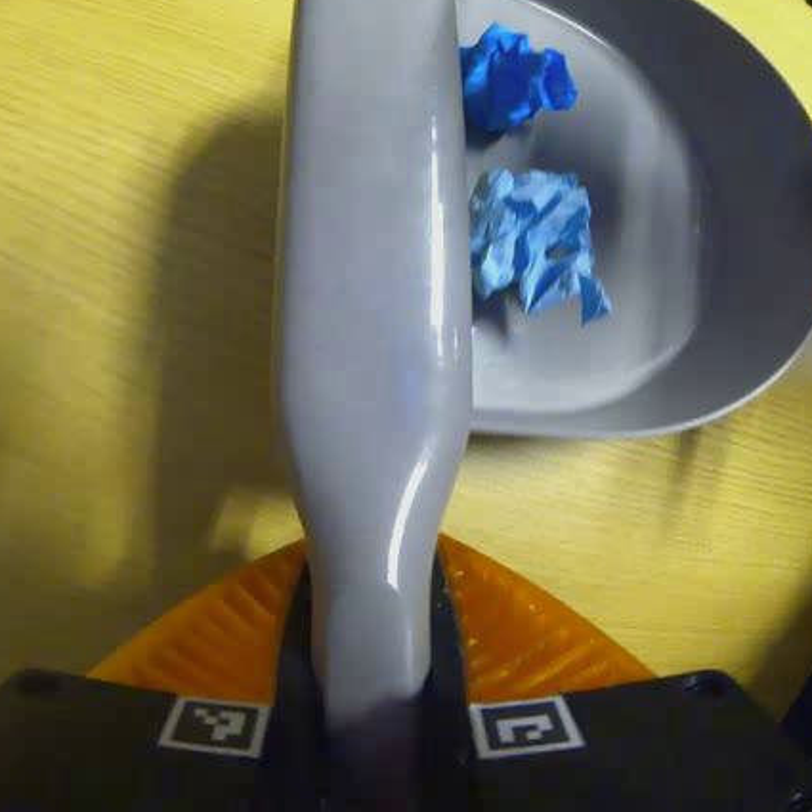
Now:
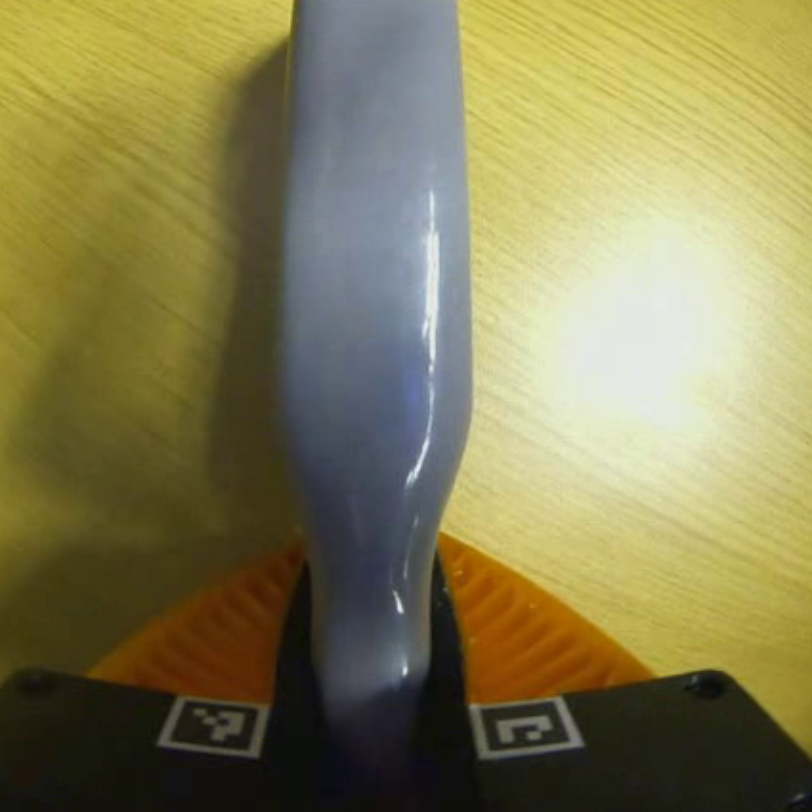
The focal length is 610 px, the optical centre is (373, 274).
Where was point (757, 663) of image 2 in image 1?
hidden
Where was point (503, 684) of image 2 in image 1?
on the gripper
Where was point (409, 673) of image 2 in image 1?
on the gripper
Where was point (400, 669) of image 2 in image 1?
on the gripper
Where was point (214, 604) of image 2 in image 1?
on the gripper
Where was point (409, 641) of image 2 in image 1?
on the gripper
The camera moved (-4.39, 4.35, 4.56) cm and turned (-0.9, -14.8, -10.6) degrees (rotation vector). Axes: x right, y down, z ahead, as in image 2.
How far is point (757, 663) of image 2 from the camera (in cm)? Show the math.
Match in image 1: hidden, so can't triangulate
Depth ≈ 12.9 cm
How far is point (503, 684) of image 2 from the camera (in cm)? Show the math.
Match in image 1: it moves with the camera, so can't triangulate
Depth ≈ 7.5 cm
